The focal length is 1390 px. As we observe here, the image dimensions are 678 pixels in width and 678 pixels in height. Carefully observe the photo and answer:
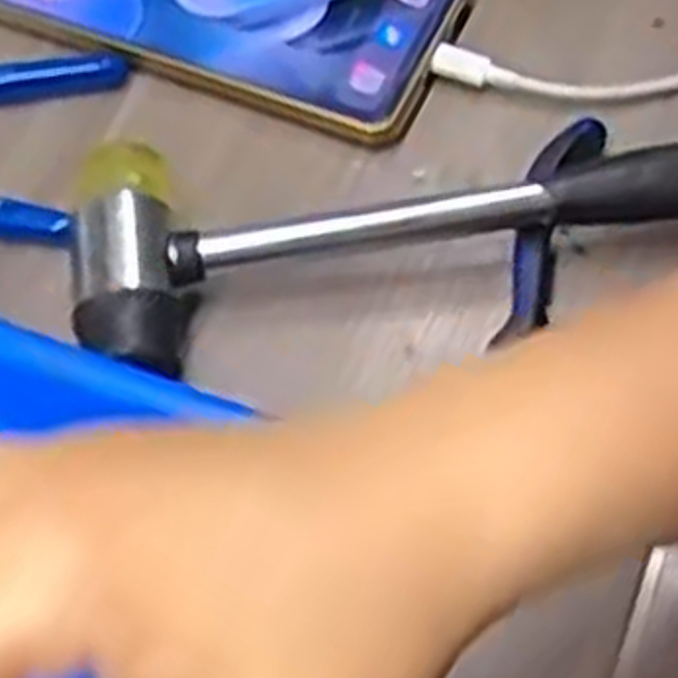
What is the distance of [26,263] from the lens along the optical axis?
1.347ft

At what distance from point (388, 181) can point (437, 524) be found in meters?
0.21

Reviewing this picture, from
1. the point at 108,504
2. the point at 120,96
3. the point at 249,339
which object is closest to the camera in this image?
the point at 108,504

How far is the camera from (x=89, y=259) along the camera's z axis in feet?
1.24

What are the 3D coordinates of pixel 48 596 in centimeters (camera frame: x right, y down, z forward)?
(-4.3, 3.8, 21.0)

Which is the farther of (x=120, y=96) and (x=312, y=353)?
(x=120, y=96)

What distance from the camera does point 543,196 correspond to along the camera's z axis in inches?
15.12

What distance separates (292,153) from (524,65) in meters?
0.08

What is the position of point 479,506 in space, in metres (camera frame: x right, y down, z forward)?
(0.023, 0.027, 0.231)

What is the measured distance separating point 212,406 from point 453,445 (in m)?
0.12

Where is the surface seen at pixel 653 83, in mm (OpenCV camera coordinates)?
(100, -81, 434)

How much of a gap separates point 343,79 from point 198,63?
0.05 m

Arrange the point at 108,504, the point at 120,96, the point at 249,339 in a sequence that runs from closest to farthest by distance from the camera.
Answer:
the point at 108,504
the point at 249,339
the point at 120,96

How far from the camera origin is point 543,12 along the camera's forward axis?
0.45 metres

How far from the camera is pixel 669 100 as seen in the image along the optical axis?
17.02 inches

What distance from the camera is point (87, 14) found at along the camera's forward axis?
1.446ft

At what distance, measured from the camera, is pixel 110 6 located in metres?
0.44

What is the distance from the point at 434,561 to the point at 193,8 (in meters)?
0.27

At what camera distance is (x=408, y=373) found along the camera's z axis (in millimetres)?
388

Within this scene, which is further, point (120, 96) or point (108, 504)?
point (120, 96)

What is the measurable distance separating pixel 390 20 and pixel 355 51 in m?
0.02

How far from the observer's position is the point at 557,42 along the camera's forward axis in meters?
0.44
